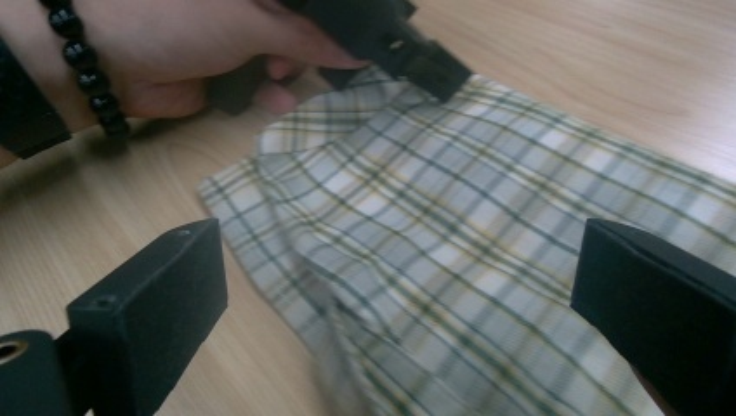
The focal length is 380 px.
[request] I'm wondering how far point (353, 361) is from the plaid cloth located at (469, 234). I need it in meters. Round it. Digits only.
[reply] 0.08
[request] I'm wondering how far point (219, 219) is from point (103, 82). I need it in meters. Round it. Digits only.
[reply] 0.08
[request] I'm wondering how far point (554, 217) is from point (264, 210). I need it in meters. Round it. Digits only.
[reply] 0.14
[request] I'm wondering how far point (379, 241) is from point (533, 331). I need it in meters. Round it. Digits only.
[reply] 0.07
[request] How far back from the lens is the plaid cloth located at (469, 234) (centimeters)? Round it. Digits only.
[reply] 17
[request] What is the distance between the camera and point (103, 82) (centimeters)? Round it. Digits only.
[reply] 17
